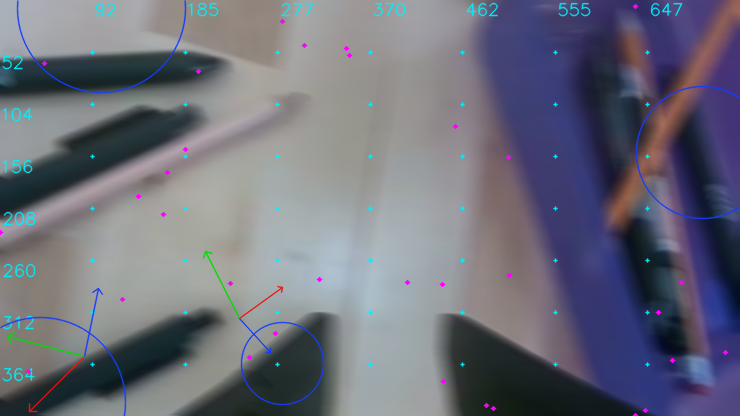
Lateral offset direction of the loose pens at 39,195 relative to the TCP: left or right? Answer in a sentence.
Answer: To center on the loose pens at 39,195, the arm must translate left.
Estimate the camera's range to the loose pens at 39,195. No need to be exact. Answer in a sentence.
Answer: The distance between the lens and the loose pens at 39,195 is 13 cm.
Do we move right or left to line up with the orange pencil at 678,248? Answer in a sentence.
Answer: Relative to my fingers, the orange pencil at 678,248 is on my right.
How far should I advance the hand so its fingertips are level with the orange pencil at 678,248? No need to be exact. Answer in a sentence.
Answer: Along where the gripper points, the separation between its tips and the orange pencil at 678,248 is 10 cm.
